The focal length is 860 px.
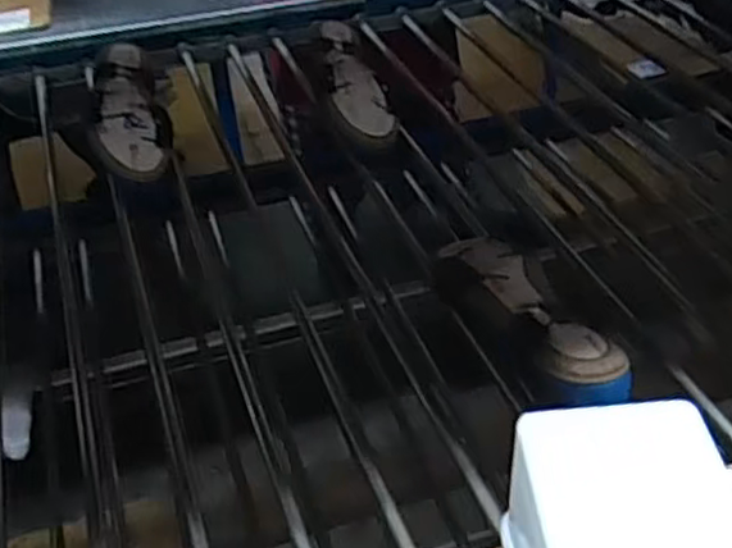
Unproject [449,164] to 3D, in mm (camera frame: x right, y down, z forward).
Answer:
(110, -144, 1131)

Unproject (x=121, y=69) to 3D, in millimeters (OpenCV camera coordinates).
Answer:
(-296, -248, 1067)

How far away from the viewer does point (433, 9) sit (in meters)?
1.328

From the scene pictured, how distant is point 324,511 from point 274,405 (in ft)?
0.542

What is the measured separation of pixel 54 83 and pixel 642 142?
0.790m

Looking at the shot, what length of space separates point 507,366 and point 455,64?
678 mm

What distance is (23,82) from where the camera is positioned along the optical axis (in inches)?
46.98

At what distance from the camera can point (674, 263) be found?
91.0 cm

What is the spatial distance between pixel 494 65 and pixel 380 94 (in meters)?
0.292

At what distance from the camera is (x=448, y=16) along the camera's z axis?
1317 millimetres

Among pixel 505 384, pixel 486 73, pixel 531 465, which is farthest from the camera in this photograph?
pixel 486 73

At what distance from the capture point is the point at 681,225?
0.943 metres

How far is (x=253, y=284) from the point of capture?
126.1cm

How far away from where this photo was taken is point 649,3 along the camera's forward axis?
4.409 feet

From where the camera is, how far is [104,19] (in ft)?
4.380

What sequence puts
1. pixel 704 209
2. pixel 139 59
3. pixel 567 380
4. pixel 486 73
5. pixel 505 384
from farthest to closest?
pixel 486 73, pixel 139 59, pixel 704 209, pixel 505 384, pixel 567 380

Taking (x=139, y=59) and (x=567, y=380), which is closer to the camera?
(x=567, y=380)

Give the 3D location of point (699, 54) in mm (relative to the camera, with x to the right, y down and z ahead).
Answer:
(480, -317, 1229)

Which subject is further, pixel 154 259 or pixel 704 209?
pixel 154 259

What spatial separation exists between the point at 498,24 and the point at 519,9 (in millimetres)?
73

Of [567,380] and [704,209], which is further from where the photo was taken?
[704,209]

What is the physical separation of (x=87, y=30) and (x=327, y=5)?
358 millimetres

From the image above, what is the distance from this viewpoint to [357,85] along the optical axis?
3.315 feet
